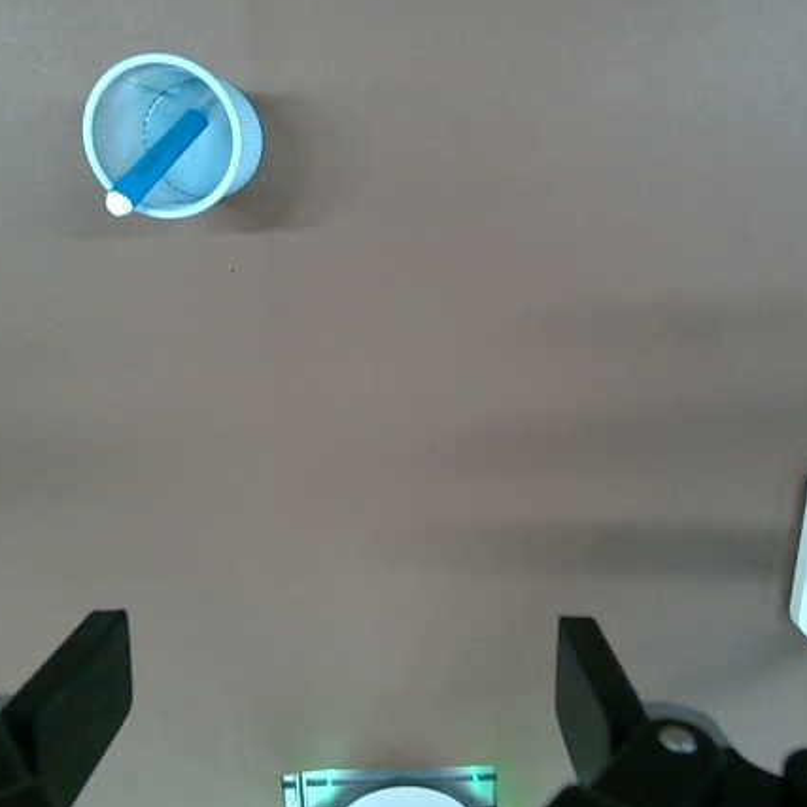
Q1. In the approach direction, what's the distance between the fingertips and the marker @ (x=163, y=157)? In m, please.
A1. 0.291 meters.

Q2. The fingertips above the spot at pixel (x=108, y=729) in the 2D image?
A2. Yes.

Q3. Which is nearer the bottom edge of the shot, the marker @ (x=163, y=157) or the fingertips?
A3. The fingertips.

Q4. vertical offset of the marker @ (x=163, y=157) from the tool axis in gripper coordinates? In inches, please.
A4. Up: 6.0 inches.

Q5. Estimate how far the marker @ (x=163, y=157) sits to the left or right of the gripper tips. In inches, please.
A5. Left: 5.0 inches.

